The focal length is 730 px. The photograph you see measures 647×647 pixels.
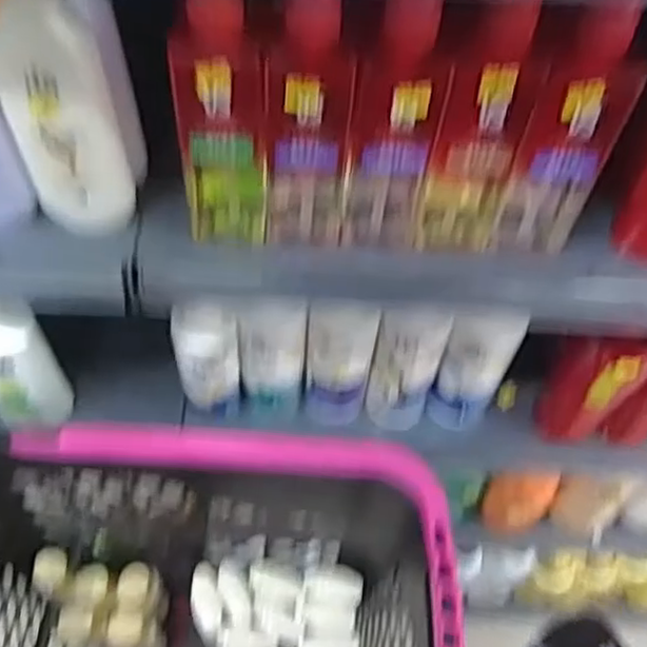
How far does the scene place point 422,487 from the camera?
2.415ft

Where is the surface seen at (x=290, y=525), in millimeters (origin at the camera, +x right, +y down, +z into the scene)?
(-48, 279, 986)

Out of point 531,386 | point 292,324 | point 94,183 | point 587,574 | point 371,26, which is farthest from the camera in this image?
point 587,574

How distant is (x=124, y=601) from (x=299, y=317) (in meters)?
0.463

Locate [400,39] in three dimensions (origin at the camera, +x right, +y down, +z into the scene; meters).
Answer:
(0.047, -0.175, 0.467)

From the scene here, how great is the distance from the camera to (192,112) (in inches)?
19.46

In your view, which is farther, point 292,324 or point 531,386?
point 531,386

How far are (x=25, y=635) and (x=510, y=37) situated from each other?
3.146ft

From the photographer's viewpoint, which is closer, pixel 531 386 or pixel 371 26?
pixel 371 26

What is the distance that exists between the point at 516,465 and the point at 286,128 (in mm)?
706

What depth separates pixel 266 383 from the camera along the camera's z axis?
821mm

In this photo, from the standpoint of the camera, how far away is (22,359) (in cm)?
75.7

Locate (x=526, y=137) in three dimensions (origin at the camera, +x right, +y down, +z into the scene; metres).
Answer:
(0.136, -0.125, 0.511)

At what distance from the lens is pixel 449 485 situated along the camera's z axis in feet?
3.506

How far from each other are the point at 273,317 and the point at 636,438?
47.4 centimetres

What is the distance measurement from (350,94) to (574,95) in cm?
14.4

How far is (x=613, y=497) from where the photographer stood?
105.2 cm

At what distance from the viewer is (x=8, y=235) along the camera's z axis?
1.955 ft

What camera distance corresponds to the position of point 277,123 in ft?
1.641

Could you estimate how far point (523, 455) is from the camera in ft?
3.366

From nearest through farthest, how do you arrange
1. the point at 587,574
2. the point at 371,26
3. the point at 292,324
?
1. the point at 371,26
2. the point at 292,324
3. the point at 587,574

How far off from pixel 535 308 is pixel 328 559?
0.442 meters

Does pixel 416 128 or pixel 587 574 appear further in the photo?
pixel 587 574
